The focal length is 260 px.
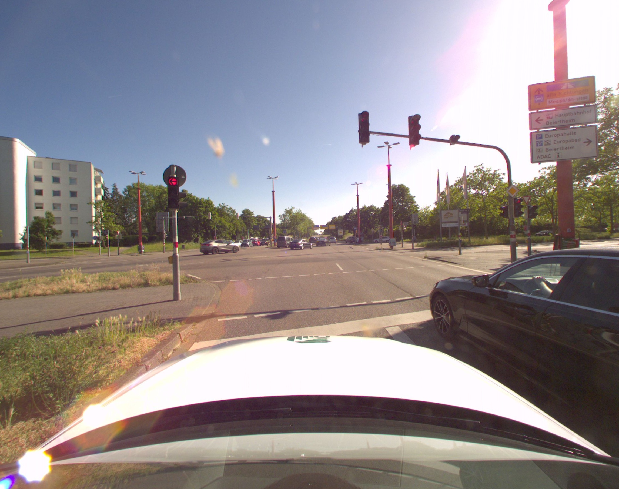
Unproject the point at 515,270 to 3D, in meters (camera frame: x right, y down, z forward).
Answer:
(2.21, 0.27, 2.85)

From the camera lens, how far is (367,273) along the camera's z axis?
11268mm

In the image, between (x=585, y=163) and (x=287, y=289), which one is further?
(x=585, y=163)

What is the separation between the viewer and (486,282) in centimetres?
321

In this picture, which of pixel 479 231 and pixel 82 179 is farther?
pixel 479 231

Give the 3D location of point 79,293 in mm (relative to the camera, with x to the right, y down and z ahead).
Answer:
(-7380, 1551, 8326)

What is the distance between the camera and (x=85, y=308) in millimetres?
6263

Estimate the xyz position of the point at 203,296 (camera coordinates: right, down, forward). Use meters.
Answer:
(-2.93, 1.41, 7.22)

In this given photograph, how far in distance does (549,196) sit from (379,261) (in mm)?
42900

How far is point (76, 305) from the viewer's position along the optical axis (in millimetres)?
6533

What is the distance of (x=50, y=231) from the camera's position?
43.8 metres

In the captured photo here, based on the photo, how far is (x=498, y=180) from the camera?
114 ft

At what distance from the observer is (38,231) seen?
140 ft

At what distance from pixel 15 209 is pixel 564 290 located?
72.2m

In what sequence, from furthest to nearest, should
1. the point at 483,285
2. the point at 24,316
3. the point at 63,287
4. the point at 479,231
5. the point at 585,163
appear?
1. the point at 479,231
2. the point at 585,163
3. the point at 63,287
4. the point at 24,316
5. the point at 483,285

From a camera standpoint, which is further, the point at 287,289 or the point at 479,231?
the point at 479,231

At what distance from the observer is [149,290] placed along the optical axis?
840 cm

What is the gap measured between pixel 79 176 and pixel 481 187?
75111 millimetres

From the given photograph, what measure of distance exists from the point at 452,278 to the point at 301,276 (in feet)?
23.4

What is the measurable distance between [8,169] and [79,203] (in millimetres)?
11242

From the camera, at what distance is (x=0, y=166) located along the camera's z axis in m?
45.9

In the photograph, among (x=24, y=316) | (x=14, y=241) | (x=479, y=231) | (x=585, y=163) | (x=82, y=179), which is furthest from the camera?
(x=479, y=231)

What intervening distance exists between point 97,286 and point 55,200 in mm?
63898
